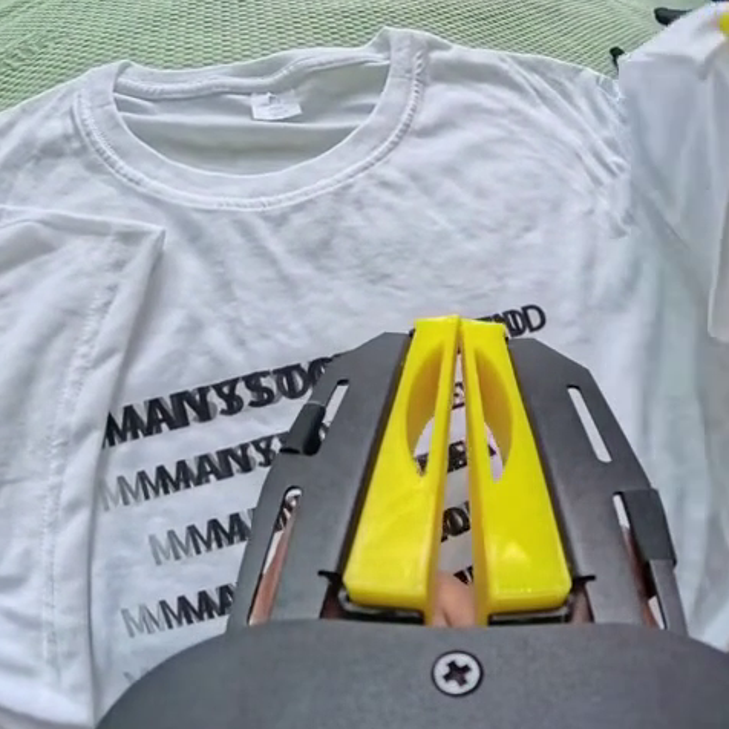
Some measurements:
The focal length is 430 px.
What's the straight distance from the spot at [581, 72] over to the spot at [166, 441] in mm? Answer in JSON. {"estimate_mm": 390}
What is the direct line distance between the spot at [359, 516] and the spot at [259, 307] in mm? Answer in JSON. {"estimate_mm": 138}
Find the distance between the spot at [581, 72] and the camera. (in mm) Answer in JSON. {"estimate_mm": 278}
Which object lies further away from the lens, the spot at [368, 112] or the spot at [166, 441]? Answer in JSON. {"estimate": "spot at [368, 112]"}
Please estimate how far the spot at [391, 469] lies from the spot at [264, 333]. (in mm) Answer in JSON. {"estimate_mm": 124}
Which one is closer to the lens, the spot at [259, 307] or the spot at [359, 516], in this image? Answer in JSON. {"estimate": "spot at [359, 516]"}
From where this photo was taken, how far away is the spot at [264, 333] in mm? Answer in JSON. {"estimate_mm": 192}
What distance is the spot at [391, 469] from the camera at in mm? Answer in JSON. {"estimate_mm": 83}
